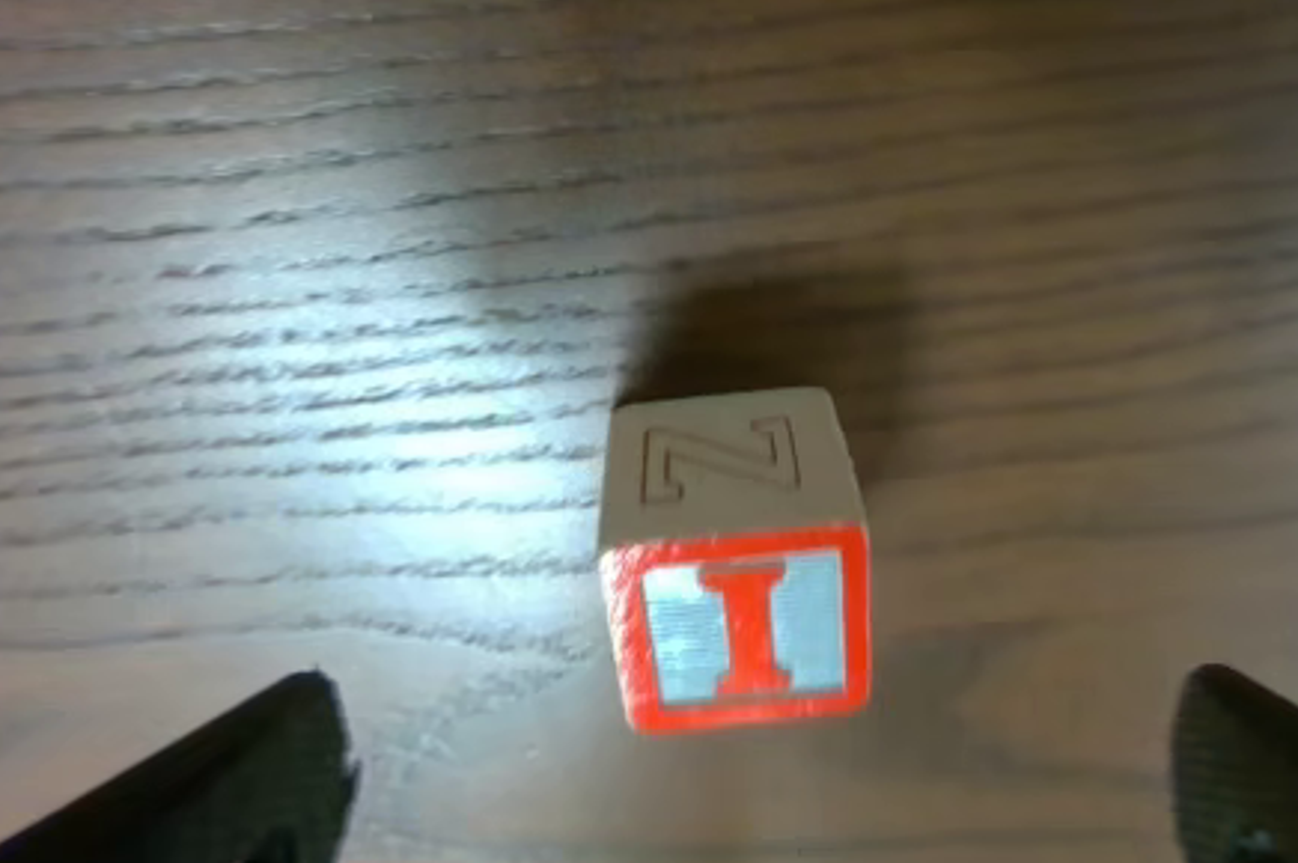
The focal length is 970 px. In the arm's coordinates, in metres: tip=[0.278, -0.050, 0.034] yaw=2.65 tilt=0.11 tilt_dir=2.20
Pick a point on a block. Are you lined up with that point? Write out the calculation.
Block: pixel (736, 563)
Going straight down, the gripper lands at: (727, 622)
Gap right in the picture: about 0.000 m
Gap up in the picture: about 0.008 m
Picture right, in the arm's axes = (cos(yaw), sin(yaw)) = (cos(2.65), sin(2.65)) = (-0.882, 0.472)
Picture up, in the arm's axes = (-sin(yaw), cos(yaw)) = (-0.472, -0.882)
Move = gap right * picture right + gap up * picture up = 0.000 * (-0.882, 0.472) + 0.008 * (-0.472, -0.882) = (-0.004, -0.007) m
Target = tip + move = (0.278, -0.050) + (-0.004, -0.007) = (0.274, -0.057) m
Distance to move = sqrt((-0.004)^2 + (-0.007)^2) = 0.008 m
Lined up (within 0.02 m)? 0.008 < 0.02, so yes
